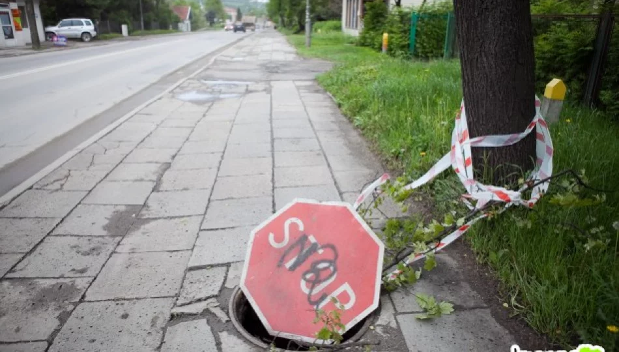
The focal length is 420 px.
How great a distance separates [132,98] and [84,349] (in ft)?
27.2

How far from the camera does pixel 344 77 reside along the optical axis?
408 inches

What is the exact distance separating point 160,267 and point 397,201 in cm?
182

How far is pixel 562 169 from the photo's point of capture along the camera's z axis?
3545mm

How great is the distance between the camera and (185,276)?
2.93 m

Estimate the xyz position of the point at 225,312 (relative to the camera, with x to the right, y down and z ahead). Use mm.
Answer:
(-514, 839, 2572)

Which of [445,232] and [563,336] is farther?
[445,232]

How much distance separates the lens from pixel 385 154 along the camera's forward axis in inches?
198

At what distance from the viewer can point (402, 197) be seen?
3088 millimetres

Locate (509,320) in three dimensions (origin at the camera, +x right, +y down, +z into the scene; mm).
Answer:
(1163, 840, 2438)

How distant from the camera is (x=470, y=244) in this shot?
3162 mm

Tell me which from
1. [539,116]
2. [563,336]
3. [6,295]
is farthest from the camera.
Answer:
[539,116]

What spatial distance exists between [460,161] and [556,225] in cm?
84

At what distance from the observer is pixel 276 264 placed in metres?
2.64

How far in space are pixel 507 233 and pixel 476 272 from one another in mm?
341

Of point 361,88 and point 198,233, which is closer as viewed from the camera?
point 198,233

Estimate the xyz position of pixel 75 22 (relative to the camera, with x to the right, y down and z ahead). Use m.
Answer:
(-18.71, -12.29, 33.53)

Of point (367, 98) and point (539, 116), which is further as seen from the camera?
point (367, 98)

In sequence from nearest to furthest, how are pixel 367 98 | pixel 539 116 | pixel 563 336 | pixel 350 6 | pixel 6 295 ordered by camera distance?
pixel 563 336
pixel 6 295
pixel 539 116
pixel 367 98
pixel 350 6

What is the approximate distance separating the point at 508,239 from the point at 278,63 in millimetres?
15380

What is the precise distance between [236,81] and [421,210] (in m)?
9.33

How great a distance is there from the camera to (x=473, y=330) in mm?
2385

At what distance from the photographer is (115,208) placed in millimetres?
3998
